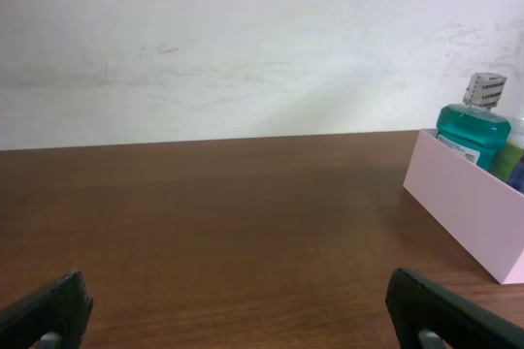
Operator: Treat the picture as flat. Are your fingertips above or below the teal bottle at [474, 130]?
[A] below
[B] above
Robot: A
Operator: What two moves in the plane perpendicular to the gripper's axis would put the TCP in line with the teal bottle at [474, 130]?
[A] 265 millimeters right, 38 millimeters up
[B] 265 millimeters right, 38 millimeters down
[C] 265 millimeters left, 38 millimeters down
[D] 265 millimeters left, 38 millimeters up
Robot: B
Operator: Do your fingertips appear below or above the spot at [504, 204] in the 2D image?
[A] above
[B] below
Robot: B
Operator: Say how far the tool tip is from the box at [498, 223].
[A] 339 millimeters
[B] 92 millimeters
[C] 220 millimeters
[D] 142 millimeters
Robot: A
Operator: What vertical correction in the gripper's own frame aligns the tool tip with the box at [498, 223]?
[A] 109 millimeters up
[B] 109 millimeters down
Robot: B
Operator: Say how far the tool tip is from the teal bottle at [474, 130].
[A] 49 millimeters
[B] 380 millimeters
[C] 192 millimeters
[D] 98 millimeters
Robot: B
